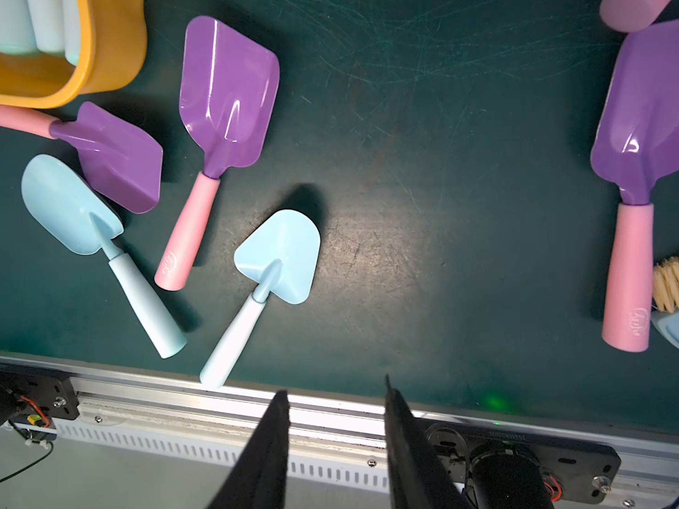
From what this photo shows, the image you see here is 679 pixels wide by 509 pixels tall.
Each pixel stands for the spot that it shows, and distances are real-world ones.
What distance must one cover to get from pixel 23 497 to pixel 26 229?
20.17 inches

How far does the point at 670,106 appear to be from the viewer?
19.1 centimetres

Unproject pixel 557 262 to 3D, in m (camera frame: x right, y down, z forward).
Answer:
(0.170, 0.005, 0.246)

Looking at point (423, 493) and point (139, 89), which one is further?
point (139, 89)

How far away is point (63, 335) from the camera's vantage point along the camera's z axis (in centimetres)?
35.2

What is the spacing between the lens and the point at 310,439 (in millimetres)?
360

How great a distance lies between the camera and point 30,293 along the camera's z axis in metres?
0.33

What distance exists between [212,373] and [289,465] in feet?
0.54

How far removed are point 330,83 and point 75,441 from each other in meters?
0.56

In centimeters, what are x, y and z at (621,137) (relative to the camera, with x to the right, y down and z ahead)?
(18.0, -7.0, 19.9)

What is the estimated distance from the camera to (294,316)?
29.9 centimetres

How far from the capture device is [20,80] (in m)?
0.20

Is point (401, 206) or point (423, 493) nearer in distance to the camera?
point (423, 493)

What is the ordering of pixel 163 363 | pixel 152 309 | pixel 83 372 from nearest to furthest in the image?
1. pixel 152 309
2. pixel 163 363
3. pixel 83 372

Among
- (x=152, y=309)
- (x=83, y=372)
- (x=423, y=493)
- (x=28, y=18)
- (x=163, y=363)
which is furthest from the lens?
(x=83, y=372)

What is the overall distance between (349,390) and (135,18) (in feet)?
1.12

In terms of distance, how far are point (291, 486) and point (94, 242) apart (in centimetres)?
35.4

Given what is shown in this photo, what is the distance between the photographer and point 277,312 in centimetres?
30.1

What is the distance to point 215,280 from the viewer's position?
0.29m

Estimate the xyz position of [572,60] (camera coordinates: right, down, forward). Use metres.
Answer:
(0.147, -0.115, 0.194)

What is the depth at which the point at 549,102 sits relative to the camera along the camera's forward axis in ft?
0.67

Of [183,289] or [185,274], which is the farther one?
[183,289]

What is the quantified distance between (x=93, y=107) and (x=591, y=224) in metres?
0.39
